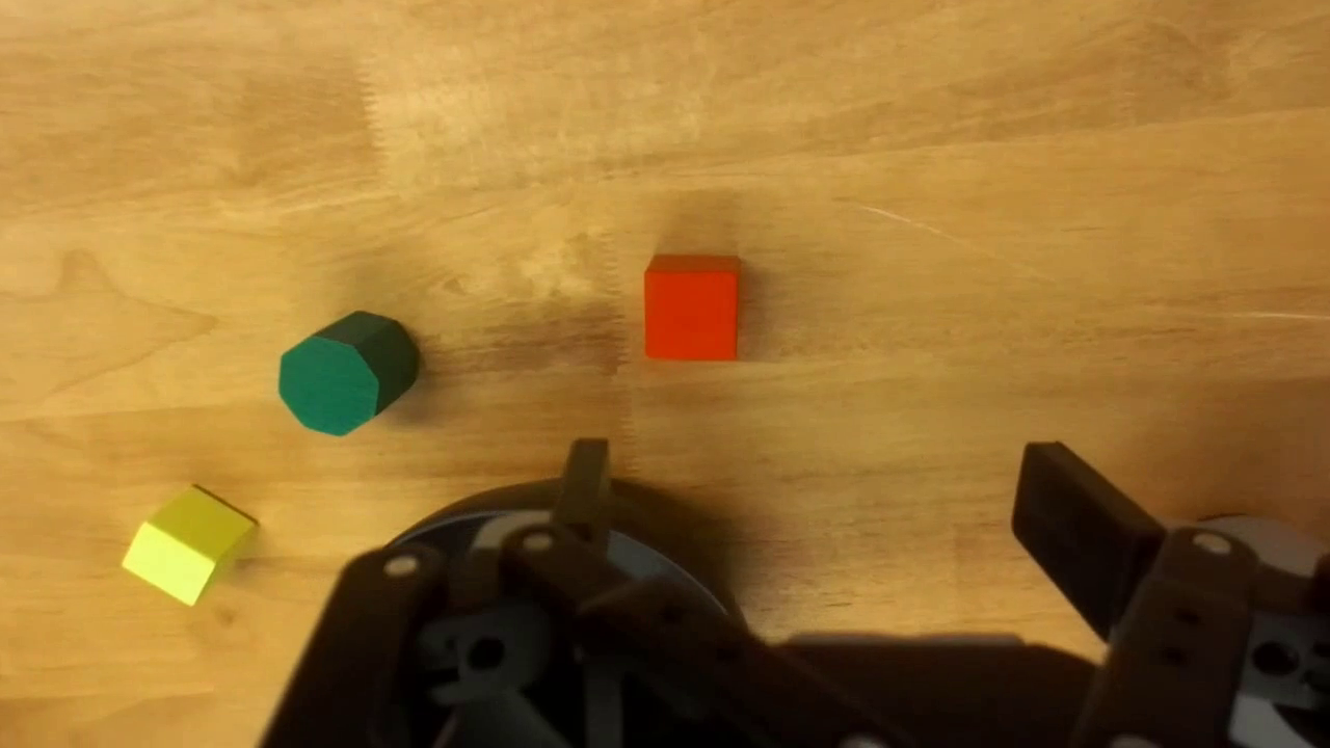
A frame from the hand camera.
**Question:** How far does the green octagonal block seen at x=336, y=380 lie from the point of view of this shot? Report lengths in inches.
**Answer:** Maybe 10.9 in.

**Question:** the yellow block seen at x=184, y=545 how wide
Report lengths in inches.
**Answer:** roughly 1.4 in

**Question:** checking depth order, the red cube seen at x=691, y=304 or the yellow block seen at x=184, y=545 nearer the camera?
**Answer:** The red cube.

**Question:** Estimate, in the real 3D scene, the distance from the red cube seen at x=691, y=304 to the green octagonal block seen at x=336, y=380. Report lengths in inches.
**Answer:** Best guess: 5.2 in.

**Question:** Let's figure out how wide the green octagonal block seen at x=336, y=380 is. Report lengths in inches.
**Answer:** About 1.4 in, judging by the image.

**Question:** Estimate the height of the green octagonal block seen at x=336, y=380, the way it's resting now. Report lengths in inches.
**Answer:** I'd say 1.5 in.

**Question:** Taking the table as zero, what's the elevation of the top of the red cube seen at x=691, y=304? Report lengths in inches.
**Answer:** Its top is 1.2 in up.

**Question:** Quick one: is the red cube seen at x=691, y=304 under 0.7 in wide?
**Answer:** No

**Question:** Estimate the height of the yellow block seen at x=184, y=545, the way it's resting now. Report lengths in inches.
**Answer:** Its top is 1.1 in up.

